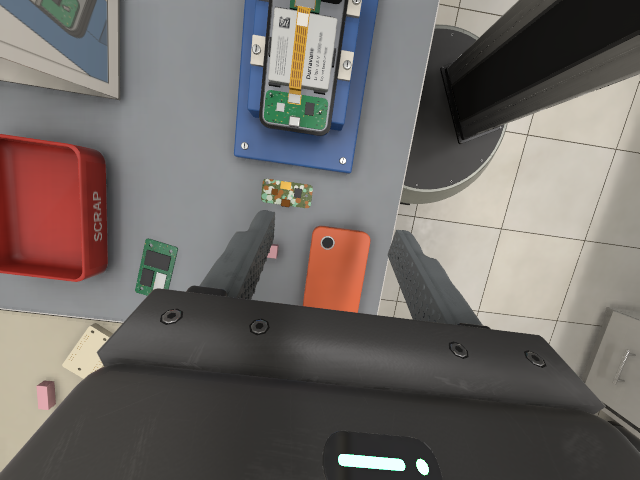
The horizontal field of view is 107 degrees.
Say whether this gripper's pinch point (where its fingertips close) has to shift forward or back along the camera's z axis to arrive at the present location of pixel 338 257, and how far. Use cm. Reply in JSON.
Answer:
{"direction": "forward", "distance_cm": 8.5}

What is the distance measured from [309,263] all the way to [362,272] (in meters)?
0.05

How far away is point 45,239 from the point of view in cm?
23.2

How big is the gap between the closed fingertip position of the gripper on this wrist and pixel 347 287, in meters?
0.11

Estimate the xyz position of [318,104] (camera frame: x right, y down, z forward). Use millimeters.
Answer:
(-1, -106, 187)

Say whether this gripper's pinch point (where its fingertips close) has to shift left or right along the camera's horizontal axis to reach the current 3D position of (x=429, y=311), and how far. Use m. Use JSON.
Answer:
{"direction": "right", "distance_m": 0.036}

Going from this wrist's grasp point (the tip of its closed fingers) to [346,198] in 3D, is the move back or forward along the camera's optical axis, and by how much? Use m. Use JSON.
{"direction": "forward", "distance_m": 0.084}

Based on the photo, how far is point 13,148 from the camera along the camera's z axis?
21.6 cm

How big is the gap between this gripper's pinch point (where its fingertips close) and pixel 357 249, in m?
0.09

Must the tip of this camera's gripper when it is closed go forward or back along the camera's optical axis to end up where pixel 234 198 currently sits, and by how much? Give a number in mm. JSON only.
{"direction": "forward", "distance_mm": 81}

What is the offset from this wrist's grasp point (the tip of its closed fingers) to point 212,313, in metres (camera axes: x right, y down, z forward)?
(-0.035, 0.022, -0.093)

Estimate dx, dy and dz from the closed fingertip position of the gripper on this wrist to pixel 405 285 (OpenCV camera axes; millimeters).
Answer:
(35, 27, -29)

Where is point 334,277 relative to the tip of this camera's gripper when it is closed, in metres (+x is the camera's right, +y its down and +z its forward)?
(0.006, 0.041, 0.088)

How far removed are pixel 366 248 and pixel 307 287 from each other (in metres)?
0.07

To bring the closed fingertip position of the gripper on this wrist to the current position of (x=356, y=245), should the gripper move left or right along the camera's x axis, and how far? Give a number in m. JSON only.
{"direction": "right", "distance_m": 0.027}

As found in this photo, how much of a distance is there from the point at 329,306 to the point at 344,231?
0.08m

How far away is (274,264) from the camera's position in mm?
247

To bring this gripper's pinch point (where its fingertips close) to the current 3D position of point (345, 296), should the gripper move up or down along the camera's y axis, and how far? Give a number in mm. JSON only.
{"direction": "down", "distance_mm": 62}

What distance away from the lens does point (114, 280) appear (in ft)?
0.81

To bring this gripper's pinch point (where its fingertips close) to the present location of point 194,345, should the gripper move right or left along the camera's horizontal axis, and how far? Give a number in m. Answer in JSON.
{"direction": "left", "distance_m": 0.036}
